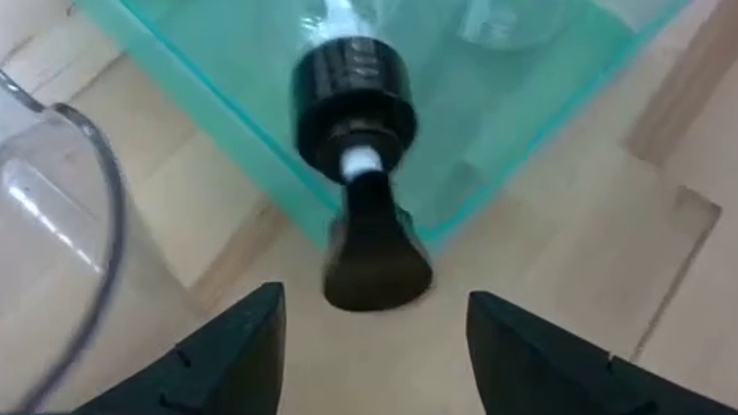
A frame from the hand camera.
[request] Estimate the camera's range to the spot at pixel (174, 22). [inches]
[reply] Looks like 8.7 inches.
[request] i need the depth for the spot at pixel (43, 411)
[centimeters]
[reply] 15.4 centimeters or so.
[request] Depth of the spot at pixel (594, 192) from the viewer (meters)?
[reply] 0.199 meters.
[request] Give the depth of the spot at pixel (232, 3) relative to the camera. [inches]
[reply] It's 8.9 inches away.
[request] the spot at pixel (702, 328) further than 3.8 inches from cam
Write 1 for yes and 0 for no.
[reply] 1
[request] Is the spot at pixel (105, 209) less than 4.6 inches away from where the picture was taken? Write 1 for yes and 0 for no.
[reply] 0
